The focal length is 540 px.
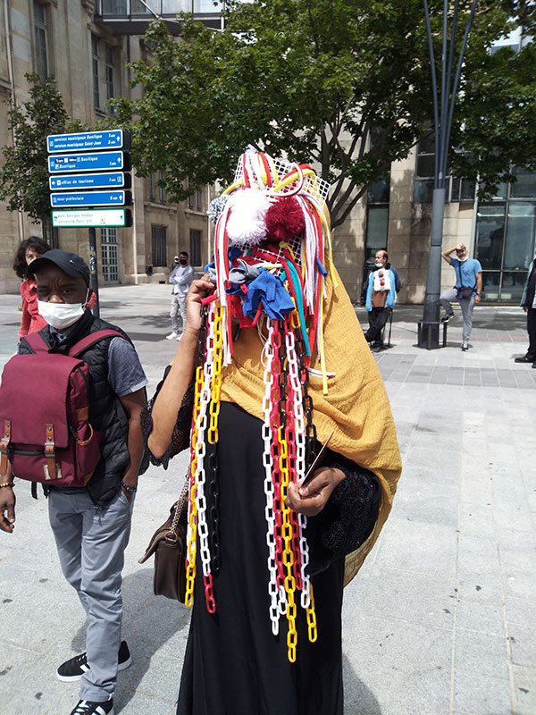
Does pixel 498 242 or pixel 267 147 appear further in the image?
pixel 498 242

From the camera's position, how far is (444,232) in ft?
63.0

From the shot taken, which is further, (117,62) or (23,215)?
(117,62)

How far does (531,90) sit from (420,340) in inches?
223

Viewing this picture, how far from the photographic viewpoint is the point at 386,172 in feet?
44.4

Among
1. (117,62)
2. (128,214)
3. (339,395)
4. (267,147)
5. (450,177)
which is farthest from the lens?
(117,62)

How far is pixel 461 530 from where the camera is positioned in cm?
373

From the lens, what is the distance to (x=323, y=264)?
1.53m

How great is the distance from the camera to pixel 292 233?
1446 mm

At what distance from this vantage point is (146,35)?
12.4 m

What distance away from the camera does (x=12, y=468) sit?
203 cm

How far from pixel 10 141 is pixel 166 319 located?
1209 centimetres

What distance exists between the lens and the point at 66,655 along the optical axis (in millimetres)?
2525

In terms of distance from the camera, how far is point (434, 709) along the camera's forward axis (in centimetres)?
224

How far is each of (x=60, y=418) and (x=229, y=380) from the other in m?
0.81

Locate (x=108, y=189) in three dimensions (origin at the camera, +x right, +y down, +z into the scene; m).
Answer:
(-1.93, -2.04, 6.57)

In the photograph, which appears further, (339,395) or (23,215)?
(23,215)

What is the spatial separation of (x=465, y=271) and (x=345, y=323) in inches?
395

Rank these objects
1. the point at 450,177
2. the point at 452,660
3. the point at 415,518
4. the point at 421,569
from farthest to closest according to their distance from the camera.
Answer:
the point at 450,177 → the point at 415,518 → the point at 421,569 → the point at 452,660

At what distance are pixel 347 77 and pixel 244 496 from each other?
35.9ft

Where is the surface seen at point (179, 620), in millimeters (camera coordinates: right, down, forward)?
(-457, 1353, 2793)

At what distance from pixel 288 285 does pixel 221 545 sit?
0.75m

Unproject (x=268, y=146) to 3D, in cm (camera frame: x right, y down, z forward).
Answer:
(1, -537, 1380)
